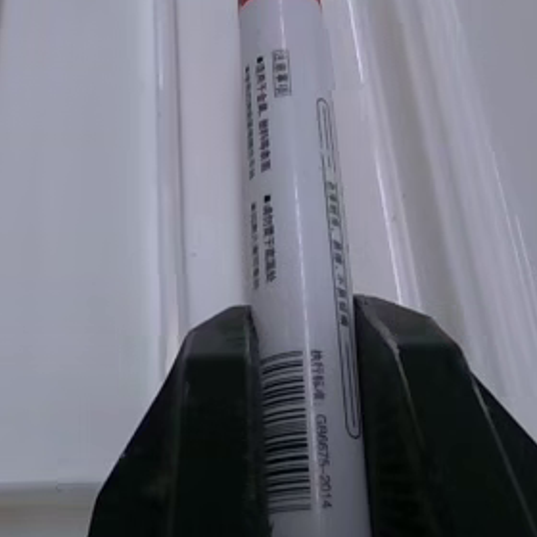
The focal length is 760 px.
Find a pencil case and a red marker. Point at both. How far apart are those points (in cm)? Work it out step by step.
Pencil case: at (68, 282), depth ≈ 13.4 cm
Red marker: at (292, 223), depth ≈ 9.6 cm
Gap across the image ≈ 3.8 cm
Depth gap = 13.4 - 9.6 = 3.8 cm
Total distance = sqrt(gap across the image^2 + depth gap^2) = sqrt(3.8^2 + 3.8^2) = 5.4 cm
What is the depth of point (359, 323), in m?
0.09
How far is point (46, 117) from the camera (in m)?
0.15
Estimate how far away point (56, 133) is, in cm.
14.6
